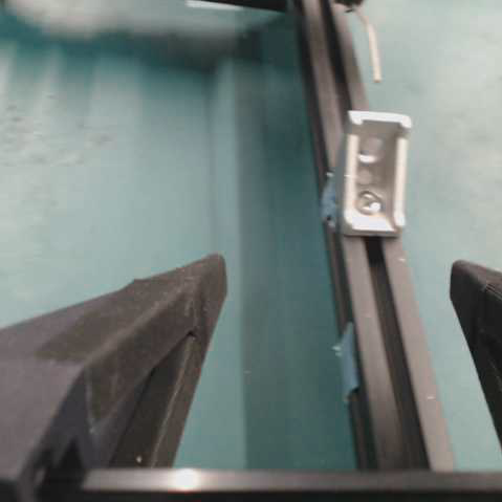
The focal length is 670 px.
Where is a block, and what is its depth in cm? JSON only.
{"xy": [371, 173], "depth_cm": 21.8}
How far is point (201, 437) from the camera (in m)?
0.191
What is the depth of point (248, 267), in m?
0.237
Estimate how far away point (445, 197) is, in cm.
28.4
